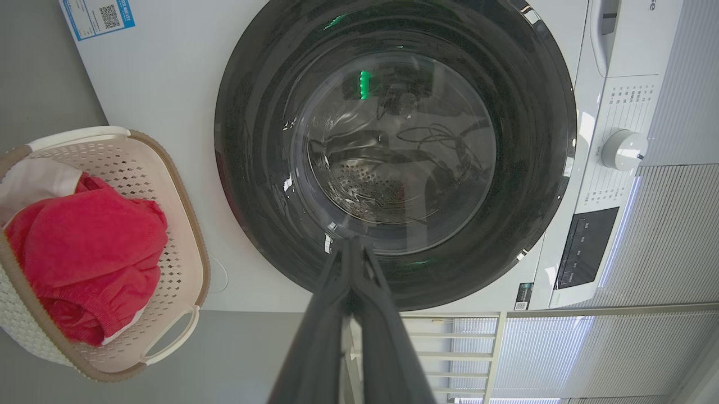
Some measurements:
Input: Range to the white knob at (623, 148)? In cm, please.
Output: 31.6 cm, roughly.
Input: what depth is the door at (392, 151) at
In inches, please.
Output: 15.6 in or so.
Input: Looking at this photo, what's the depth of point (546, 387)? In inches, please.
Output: Depth: 63.1 in.
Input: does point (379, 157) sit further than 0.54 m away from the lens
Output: No
